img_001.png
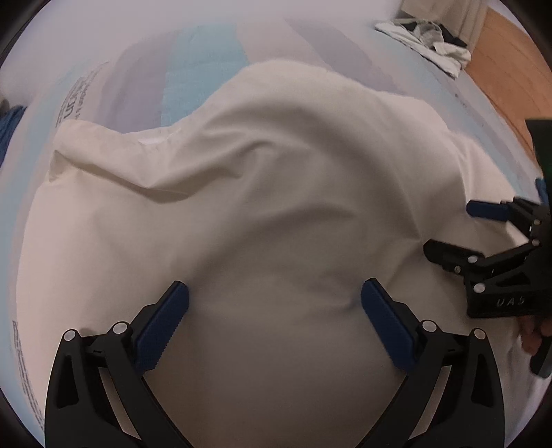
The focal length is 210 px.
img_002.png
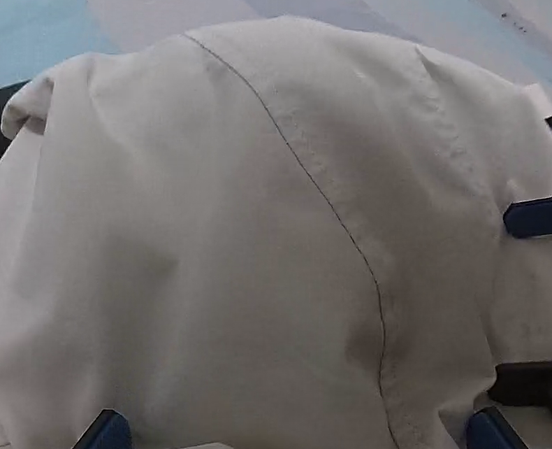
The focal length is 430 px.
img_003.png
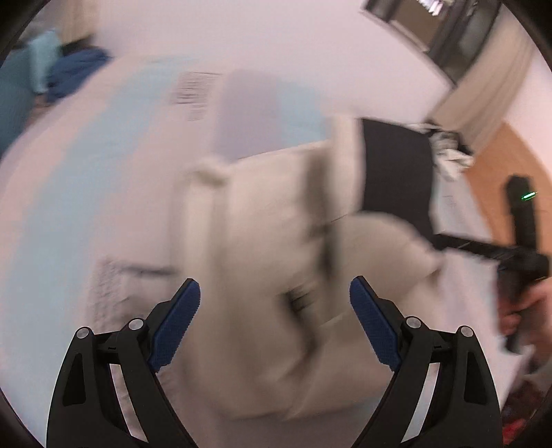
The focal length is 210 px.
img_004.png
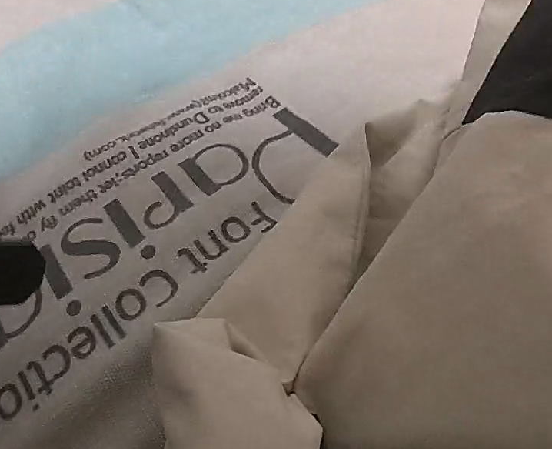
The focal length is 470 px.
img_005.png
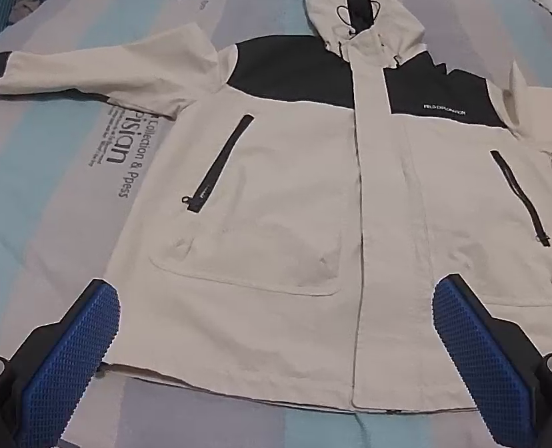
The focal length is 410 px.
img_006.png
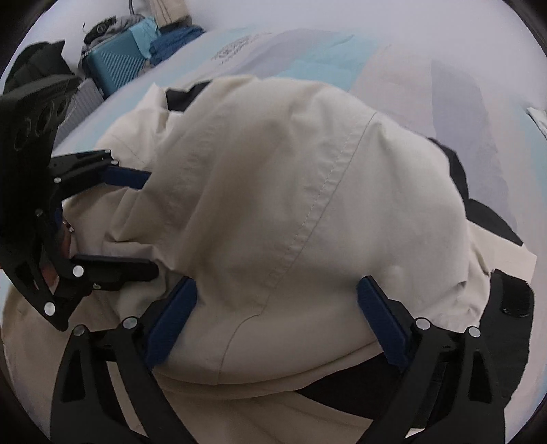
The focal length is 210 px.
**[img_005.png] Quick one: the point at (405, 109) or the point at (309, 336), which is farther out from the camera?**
point at (405, 109)

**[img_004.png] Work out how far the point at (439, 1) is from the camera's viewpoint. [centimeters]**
34.7

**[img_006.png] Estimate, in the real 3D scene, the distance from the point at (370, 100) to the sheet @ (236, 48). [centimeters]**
44.7

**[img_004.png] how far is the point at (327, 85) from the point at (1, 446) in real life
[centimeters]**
22.0

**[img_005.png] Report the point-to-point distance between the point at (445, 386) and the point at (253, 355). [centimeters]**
18.5

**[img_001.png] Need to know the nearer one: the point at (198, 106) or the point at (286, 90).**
point at (286, 90)

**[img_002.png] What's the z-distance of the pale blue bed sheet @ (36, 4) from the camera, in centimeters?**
36.4

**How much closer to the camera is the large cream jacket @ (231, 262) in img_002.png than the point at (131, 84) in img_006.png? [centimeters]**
40.6

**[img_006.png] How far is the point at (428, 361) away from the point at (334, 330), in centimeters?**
5.6

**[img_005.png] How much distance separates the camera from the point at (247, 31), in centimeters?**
79.2

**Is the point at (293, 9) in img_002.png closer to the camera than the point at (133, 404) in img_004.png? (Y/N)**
N.

